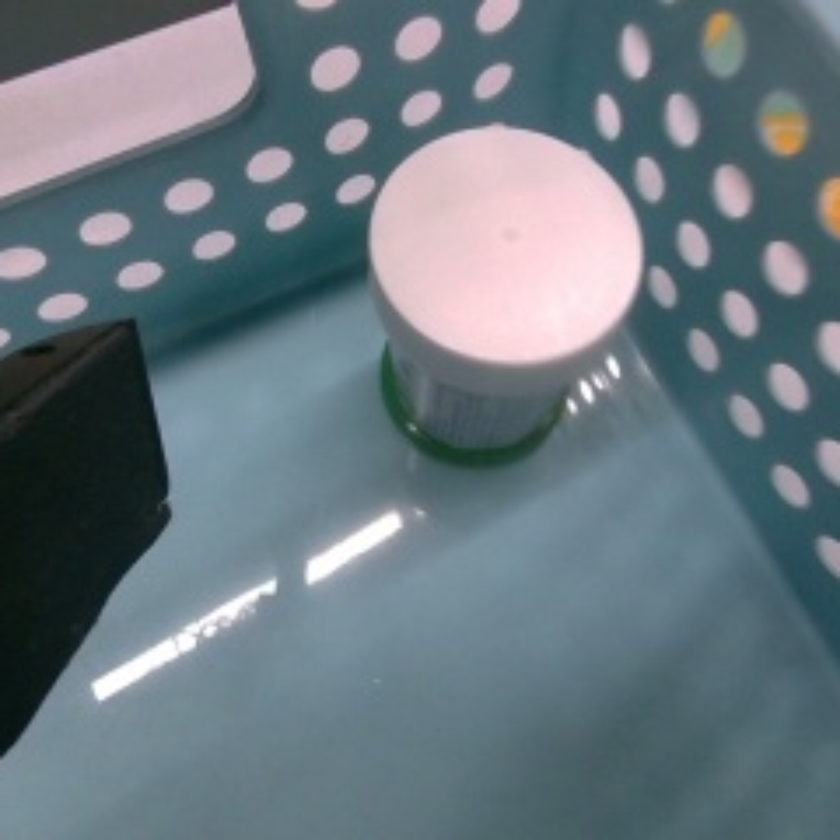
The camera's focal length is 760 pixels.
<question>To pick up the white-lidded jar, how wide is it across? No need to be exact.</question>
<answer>That'd be about 4 centimetres.</answer>
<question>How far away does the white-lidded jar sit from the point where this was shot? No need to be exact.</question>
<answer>Approximately 11 centimetres.</answer>
